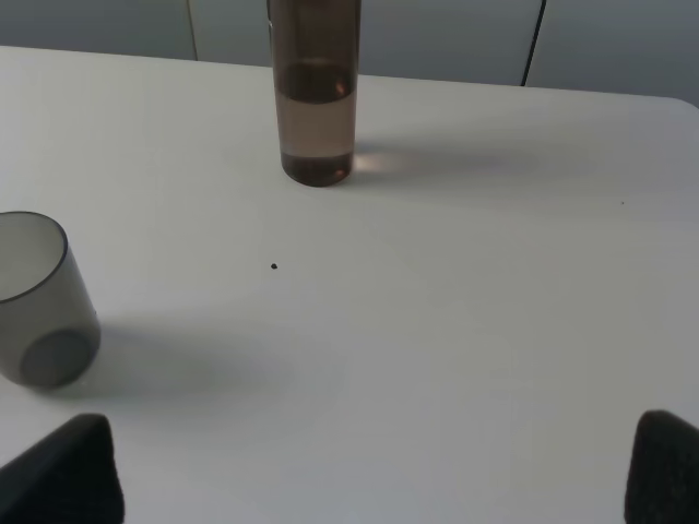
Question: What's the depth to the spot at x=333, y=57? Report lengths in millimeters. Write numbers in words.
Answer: four hundred seventy-four millimetres

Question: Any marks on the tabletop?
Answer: Yes, there is a small dark speck near the middle and a fainter one towards the right.

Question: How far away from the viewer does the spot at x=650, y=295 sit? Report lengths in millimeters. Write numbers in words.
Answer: four hundred seventy-four millimetres

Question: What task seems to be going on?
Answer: The gripper is open over the table and may be about to pick up one of the vessels, but the exact task isn't clear.

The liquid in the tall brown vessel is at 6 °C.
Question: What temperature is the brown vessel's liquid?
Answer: The liquid is at 6 °C.

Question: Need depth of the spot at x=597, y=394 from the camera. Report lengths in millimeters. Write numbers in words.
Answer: four hundred eight millimetres

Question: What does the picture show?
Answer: A white table holds a translucent grey cup at the left and a tall brown see-through vessel with liquid in it at the back, with two dark gripper fingers at the bottom corners.

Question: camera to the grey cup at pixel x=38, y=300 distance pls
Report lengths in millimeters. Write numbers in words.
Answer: three hundred thirty-one millimetres

